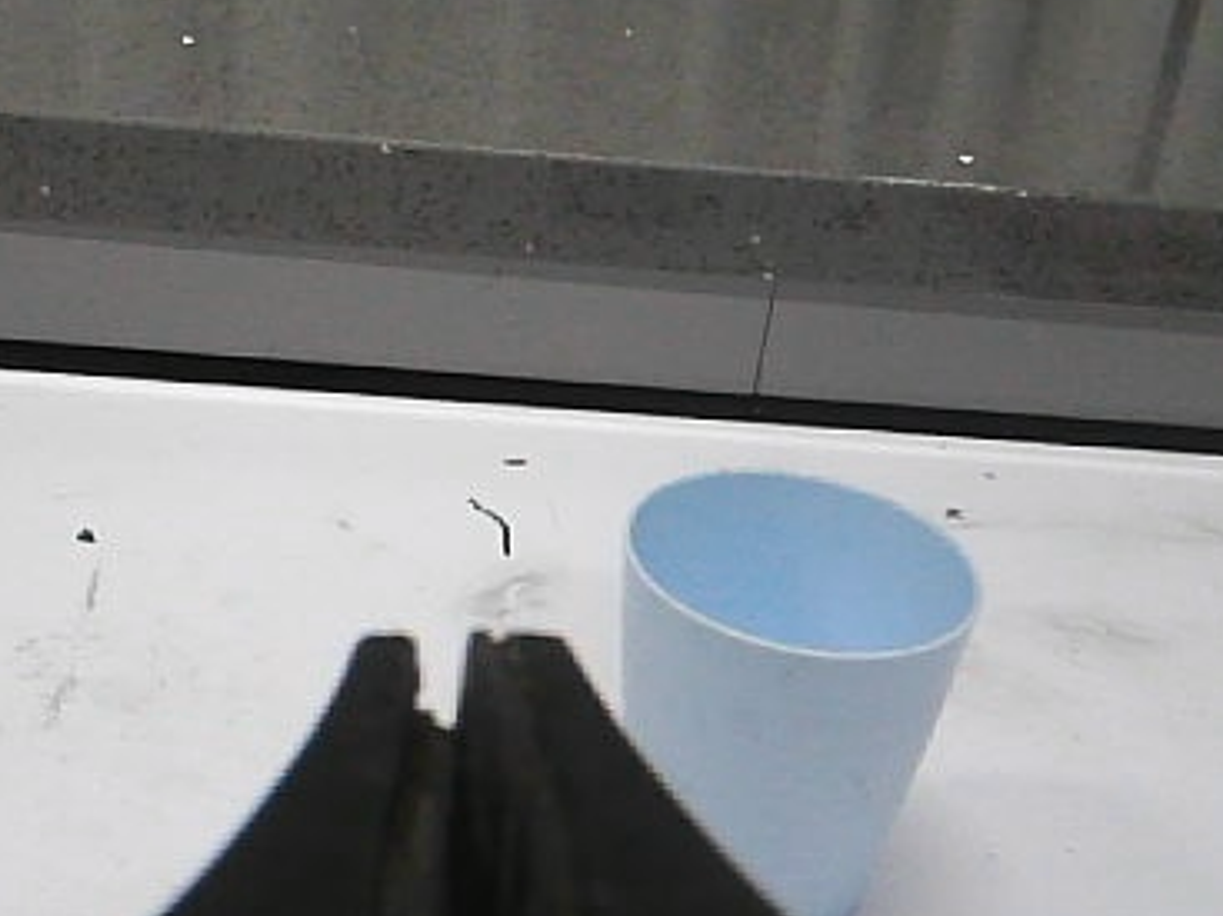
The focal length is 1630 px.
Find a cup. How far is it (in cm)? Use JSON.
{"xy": [798, 684], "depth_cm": 32.0}
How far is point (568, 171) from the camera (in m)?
0.559
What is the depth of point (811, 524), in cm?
38.3
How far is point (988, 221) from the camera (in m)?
0.562
